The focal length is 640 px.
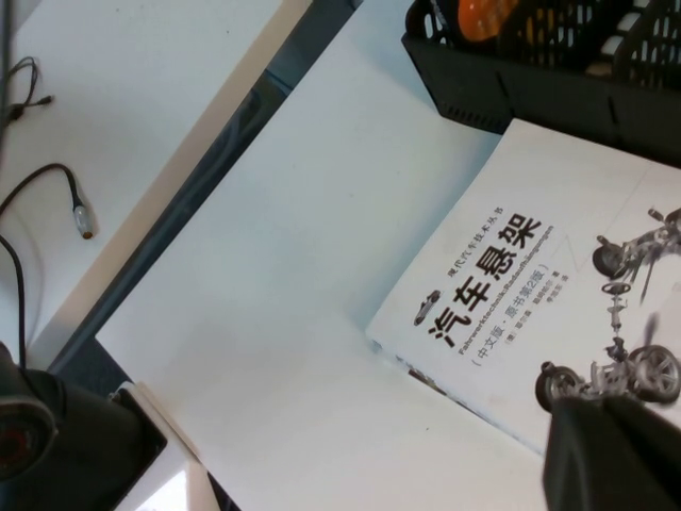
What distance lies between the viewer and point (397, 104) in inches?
23.33

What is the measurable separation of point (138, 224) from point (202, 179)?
9.0 cm

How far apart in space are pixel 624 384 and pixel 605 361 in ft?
0.053

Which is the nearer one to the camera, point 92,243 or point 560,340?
point 560,340

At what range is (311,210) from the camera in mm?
580

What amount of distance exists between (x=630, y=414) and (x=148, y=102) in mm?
795

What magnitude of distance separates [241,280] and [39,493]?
0.751 feet

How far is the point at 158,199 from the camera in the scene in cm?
73.8

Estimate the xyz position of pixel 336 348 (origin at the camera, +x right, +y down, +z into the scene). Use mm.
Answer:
(-1, 61, 495)

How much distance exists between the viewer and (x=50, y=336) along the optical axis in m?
0.701

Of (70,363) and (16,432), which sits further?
(70,363)

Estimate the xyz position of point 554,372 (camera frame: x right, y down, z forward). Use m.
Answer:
(0.126, 0.059, 0.376)

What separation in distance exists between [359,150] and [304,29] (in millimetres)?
315

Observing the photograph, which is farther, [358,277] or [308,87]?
[308,87]

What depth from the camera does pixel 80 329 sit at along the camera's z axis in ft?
2.363

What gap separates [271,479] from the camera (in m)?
0.470

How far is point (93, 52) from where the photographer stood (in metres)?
0.944

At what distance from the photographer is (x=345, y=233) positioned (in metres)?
0.547

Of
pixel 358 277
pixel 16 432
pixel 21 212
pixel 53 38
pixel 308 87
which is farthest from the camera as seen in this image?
pixel 53 38

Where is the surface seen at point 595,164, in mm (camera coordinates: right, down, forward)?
(168, -69, 425)

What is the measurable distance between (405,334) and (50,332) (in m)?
0.441

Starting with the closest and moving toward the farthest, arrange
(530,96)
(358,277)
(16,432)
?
(16,432), (530,96), (358,277)

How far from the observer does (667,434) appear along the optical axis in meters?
0.098
